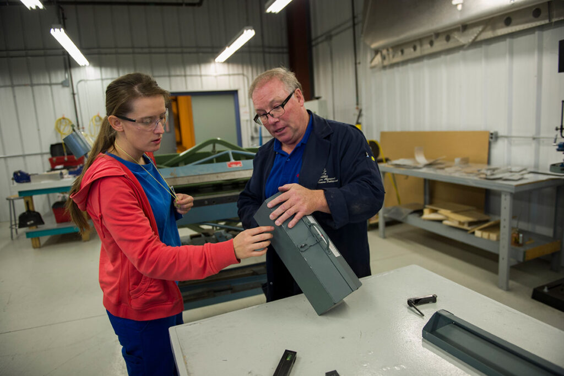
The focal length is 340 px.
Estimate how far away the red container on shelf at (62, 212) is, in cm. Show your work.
Edge pixels: (57, 201), (64, 222)
Physical size ≈ 30.7 cm
Size in pixels = √((64 - 57)² + (222 - 201)²) = 22 px
Depth = focal length · physical size / size in pixels = 340 · 30.7 / 22 = 474.5 cm
